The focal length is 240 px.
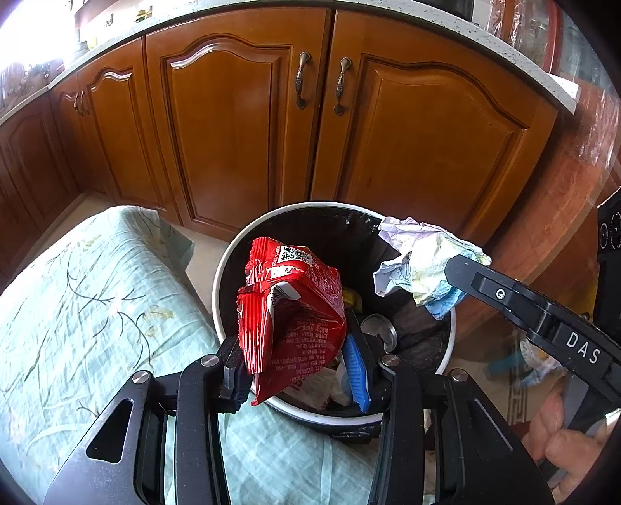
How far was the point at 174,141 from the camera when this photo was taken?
20.84 inches

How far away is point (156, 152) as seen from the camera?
1.875ft

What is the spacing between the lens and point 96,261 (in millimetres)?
197

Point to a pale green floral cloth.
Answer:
[89, 310]

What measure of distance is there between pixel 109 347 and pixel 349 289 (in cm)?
26.3

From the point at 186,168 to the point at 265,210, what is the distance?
0.265m

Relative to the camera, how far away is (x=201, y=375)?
68mm

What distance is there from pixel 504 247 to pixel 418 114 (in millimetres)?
401

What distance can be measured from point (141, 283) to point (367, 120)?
424 millimetres

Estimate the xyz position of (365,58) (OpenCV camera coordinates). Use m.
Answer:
(0.110, -0.323, 0.283)

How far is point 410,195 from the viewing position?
44.8 cm

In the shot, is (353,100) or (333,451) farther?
(353,100)

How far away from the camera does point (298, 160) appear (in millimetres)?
472

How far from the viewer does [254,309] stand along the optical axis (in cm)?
8.4

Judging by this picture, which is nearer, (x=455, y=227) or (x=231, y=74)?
(x=231, y=74)

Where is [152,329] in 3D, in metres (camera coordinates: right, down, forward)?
(-0.120, 0.061, 0.163)

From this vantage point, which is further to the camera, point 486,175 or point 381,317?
point 486,175

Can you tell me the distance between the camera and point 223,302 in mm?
162
